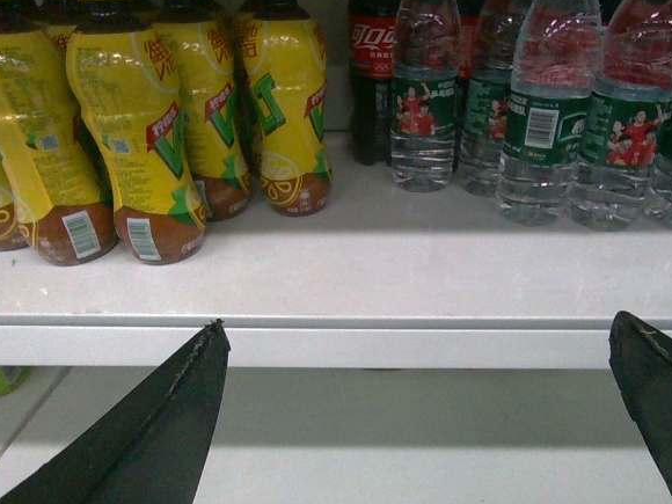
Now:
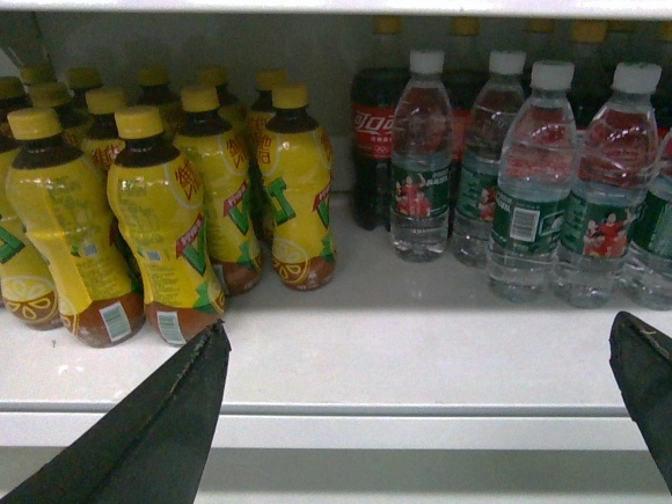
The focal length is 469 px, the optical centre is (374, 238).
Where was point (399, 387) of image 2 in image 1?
[401, 301]
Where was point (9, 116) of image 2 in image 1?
out of view
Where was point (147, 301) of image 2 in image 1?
[116, 208]
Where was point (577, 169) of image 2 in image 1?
[601, 62]
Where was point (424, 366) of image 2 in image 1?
[430, 283]
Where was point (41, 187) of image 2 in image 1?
out of view
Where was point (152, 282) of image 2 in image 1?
[120, 181]
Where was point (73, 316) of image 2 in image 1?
[32, 224]
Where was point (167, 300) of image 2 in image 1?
[138, 204]
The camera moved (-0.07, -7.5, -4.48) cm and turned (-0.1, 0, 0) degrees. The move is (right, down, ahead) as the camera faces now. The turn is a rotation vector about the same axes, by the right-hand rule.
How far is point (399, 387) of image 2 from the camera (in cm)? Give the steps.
Same point in image 1: (401, 301)
Lens distortion: small
With the camera's turn undone = (401, 301) rotated by (0.1, 0, 0) degrees = (401, 300)
Shift in y = 300 − 387 = -87 px
Pixels from centre = 300 − 238 = 62 px
Depth = (focal length × move down − pixels from centre × move ahead) ÷ shift = (469 × (-7.5) − 62 × (-4.48)) ÷ (-87) = (-3517.5 − (-277.76)) ÷ (-87) = -3239.74 ÷ (-87) = 37.2 cm
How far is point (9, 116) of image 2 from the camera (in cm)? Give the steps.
Same point in image 1: out of view, so can't triangulate
Estimated depth ≈ 31.9 cm
